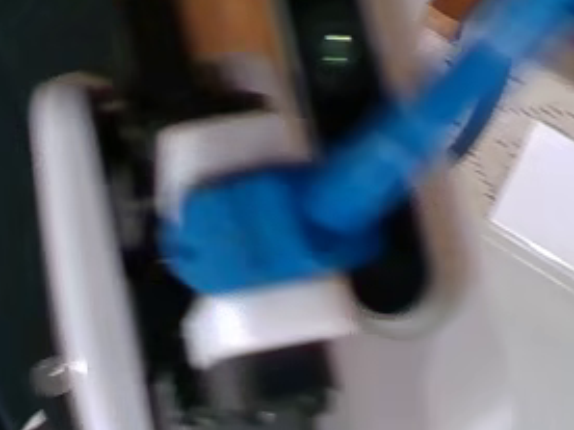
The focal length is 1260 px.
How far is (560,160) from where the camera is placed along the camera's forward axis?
151.4 cm

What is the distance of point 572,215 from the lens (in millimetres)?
1581

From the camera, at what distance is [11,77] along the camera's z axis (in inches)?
90.24

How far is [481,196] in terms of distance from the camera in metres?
1.680

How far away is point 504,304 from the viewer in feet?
5.493

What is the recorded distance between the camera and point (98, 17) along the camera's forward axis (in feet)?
8.184

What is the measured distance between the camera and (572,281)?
1.680m

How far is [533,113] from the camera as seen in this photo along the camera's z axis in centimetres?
147.9

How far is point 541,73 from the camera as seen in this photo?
4.675 feet
